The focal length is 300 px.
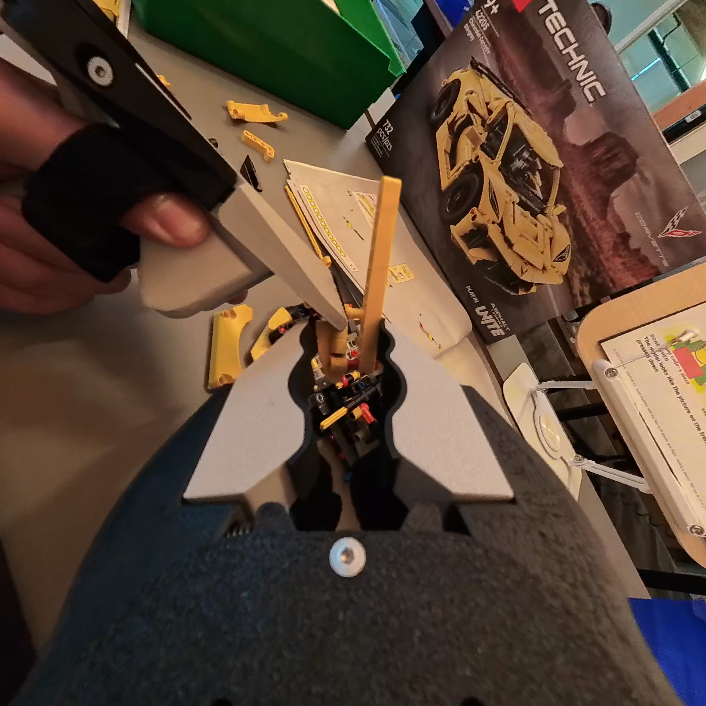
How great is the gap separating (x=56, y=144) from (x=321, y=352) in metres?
0.107

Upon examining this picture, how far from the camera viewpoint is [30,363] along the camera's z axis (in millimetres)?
142

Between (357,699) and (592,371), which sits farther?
(592,371)

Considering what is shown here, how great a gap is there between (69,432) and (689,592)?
2.704 metres

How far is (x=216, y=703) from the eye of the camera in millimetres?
37

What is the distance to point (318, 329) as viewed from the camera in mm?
135

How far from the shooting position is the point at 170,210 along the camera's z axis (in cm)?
9.3

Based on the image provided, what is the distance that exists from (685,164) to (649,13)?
1270 millimetres

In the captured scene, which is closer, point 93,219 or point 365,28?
point 93,219

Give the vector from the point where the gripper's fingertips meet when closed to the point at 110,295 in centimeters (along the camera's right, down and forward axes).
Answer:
(-14.1, -1.8, 2.1)

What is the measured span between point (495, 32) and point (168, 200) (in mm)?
466

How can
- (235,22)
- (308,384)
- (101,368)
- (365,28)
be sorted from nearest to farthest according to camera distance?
1. (308,384)
2. (101,368)
3. (235,22)
4. (365,28)

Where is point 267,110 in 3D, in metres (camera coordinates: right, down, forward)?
(-0.092, -0.263, 0.322)

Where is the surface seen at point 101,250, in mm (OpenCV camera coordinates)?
(-84, -34, 99)

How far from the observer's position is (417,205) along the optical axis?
46.0 centimetres

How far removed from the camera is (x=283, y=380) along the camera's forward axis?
0.094 meters

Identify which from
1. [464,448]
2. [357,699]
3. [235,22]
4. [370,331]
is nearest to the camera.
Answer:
[357,699]

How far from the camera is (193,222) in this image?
9.6cm

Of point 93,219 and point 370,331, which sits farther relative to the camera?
point 370,331

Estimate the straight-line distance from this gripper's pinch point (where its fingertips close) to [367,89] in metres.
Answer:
0.404

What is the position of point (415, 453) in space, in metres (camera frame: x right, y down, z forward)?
(0.015, 0.024, 0.072)

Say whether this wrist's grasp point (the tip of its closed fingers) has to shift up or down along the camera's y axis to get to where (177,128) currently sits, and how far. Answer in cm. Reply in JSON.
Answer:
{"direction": "up", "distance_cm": 4.7}

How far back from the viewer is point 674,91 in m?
2.974

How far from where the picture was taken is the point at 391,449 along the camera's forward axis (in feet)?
0.239

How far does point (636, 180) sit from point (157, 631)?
501 mm

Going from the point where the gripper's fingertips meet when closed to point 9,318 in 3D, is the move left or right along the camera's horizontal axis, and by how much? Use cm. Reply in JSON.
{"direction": "left", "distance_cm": 16.4}

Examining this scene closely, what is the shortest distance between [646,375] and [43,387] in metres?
0.534
